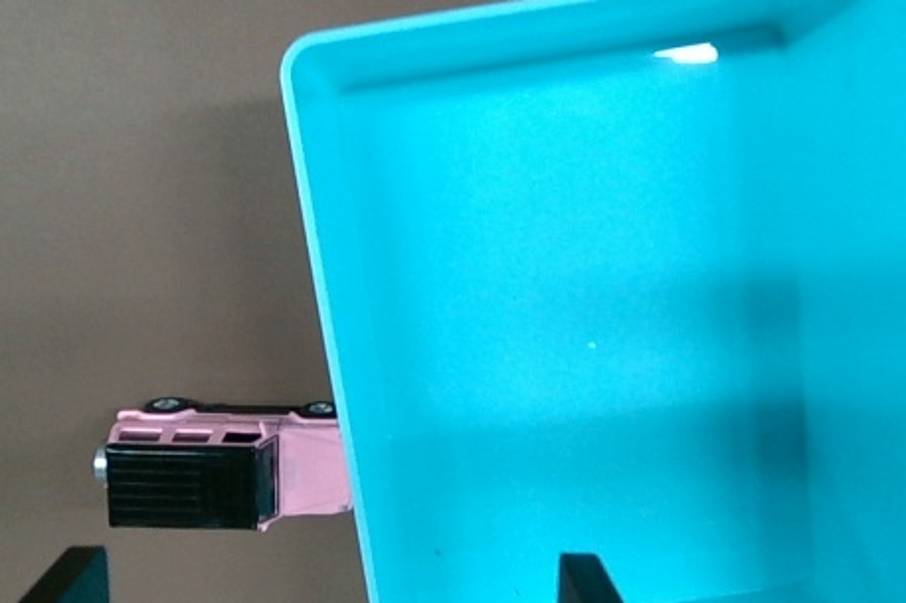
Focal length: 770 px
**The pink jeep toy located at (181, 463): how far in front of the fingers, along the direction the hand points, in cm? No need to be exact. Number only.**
19

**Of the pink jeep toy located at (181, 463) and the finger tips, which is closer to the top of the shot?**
The pink jeep toy located at (181, 463).

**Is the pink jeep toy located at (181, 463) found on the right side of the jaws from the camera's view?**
Nope.

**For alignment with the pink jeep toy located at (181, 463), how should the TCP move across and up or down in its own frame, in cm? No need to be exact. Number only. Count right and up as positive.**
-8, -4

